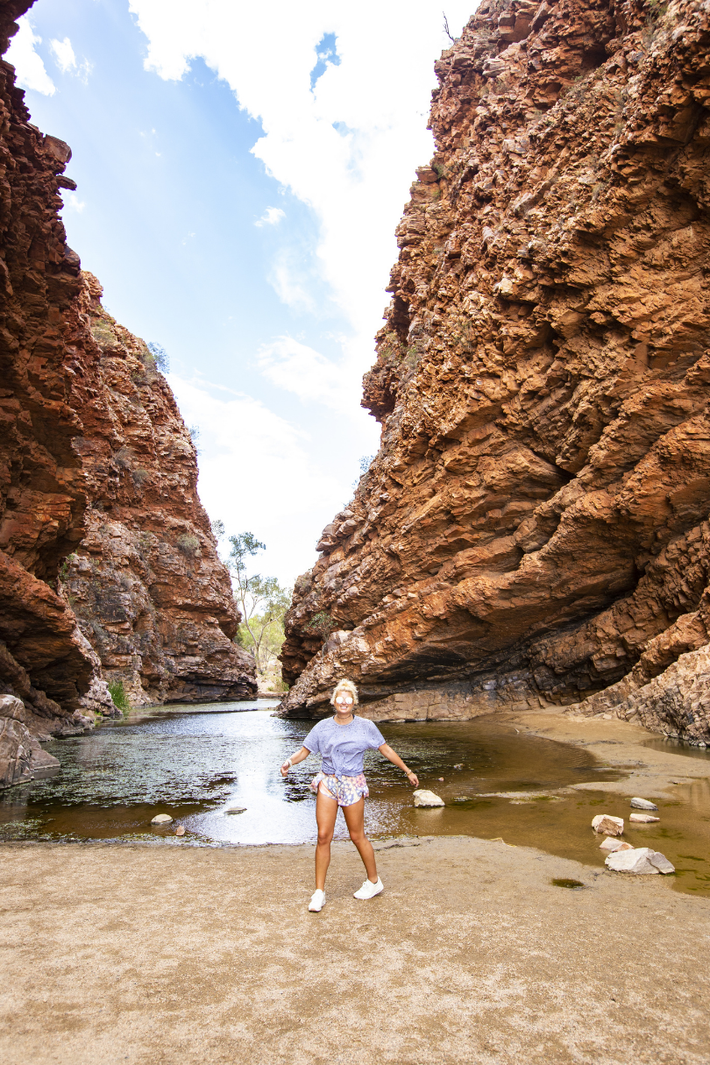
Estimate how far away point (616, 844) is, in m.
5.242
